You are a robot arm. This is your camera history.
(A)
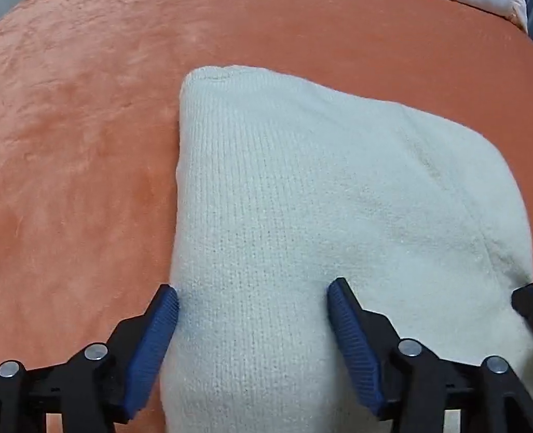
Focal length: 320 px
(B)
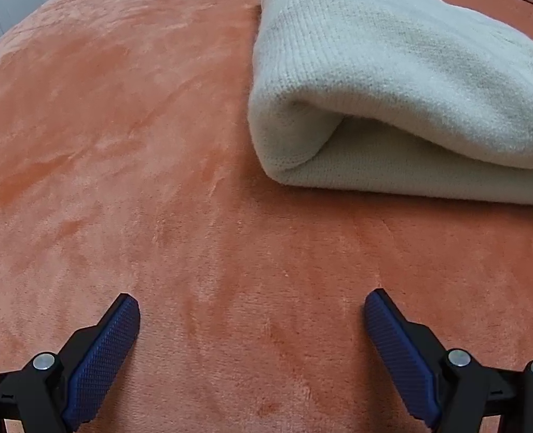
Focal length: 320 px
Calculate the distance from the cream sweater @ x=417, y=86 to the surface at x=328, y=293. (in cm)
9.1 centimetres
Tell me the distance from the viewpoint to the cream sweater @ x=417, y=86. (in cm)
11.0 centimetres
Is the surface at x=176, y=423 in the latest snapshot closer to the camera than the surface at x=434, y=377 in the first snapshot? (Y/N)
N
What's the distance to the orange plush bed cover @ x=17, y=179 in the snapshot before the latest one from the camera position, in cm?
19.9 centimetres
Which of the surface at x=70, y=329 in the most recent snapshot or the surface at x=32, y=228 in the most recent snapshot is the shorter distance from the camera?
the surface at x=70, y=329 in the most recent snapshot
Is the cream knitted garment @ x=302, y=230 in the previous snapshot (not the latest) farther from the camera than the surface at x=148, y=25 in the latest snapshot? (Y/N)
N
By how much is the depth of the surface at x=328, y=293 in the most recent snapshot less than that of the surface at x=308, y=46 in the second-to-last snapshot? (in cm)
23.7 centimetres
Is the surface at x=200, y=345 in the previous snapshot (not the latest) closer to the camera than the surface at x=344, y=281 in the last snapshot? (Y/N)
Y
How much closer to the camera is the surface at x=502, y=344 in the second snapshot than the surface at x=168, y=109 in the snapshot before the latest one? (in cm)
15.4 centimetres
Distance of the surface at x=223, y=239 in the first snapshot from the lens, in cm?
12.8 centimetres
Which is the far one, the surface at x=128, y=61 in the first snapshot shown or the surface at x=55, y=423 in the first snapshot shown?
the surface at x=128, y=61 in the first snapshot shown
